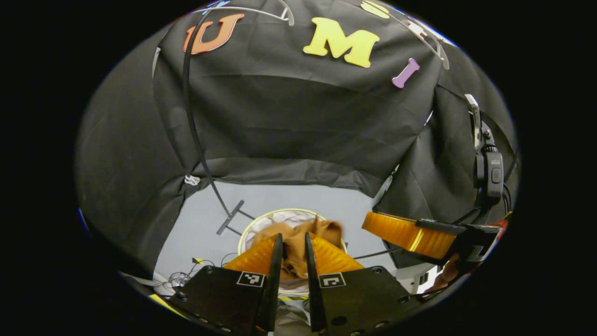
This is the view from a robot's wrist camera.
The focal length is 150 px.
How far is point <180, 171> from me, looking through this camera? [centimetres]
77.6
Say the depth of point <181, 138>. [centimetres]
65.3
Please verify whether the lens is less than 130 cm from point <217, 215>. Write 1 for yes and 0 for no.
1
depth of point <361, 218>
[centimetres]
107.8
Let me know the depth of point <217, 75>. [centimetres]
45.7
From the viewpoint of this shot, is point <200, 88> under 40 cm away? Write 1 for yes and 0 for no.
0
